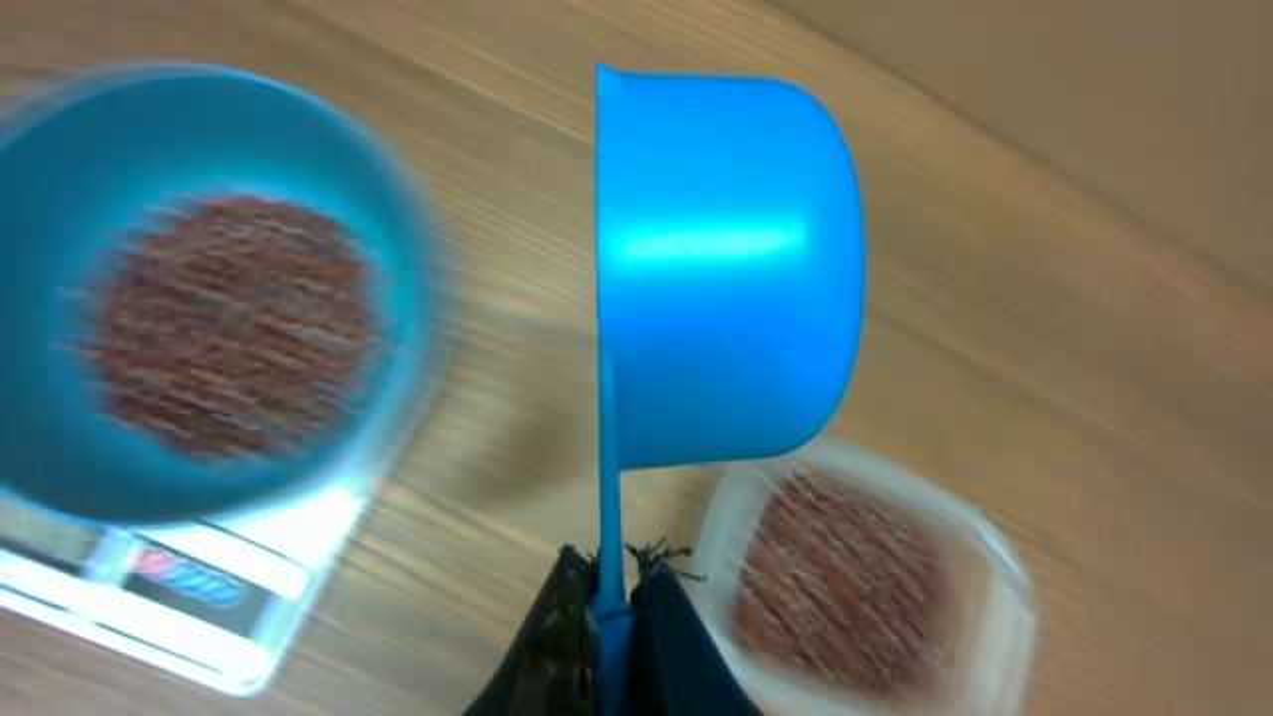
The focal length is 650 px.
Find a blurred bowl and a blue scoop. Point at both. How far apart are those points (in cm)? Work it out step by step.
Blurred bowl: pixel (219, 138), depth ≈ 26.3 cm
Blue scoop: pixel (727, 259), depth ≈ 9.7 cm
Difference across the image ≈ 19.9 cm
Depth difference = 26.3 − 9.7 = 16.6 cm
Total distance = √(difference across the image² + depth difference²) = √(19.9² + 16.6²) = 25.9 cm
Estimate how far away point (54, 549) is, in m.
0.27
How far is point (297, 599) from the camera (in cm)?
28.8
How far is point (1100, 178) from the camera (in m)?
0.47
